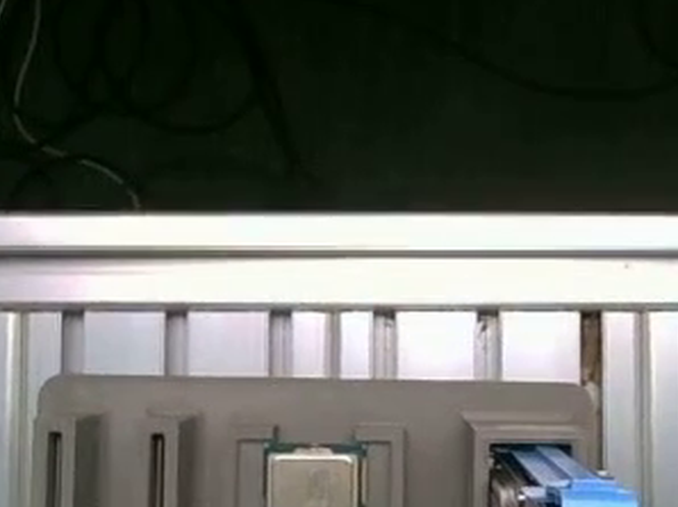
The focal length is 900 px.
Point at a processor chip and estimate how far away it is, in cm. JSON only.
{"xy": [312, 483], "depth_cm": 32.3}
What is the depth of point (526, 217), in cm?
34.9
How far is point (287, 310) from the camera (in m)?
0.35
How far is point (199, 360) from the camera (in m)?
0.34
